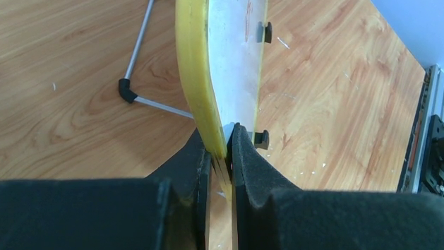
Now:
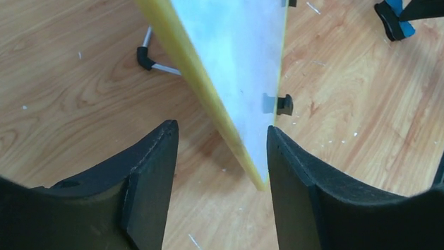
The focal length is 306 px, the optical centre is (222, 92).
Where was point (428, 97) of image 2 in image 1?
[384, 128]
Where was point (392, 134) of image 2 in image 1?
[355, 164]
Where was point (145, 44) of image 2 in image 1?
[127, 76]
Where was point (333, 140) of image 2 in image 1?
[304, 171]
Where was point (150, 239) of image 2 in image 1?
on the gripper
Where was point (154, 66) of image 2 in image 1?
[136, 99]
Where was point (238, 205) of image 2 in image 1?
[217, 242]
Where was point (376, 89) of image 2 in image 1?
[340, 121]
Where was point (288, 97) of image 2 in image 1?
[265, 132]
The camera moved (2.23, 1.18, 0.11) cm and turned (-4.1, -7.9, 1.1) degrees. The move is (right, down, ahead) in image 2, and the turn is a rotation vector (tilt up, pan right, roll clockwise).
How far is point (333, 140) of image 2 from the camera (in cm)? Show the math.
In image 1: (304, 171)
Lens distortion: small
Corrected for the turn = (304, 171) rotated by (4.1, 7.9, -1.1) degrees = (351, 149)
Shift in x = 351 - 333 = 18 px
Pixels from centre = 351 - 222 = 129 px
Depth = (focal length * move right - pixels from centre * move ahead) / shift = (306 * 2.23 - 129 * 0.11) / 18 = (682.38 - 14.19) / 18 = 668.19 / 18 = 37.1 cm
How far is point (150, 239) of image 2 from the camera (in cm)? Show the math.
In image 1: it moves with the camera, so can't triangulate
Depth by eye ~ 9.7 cm
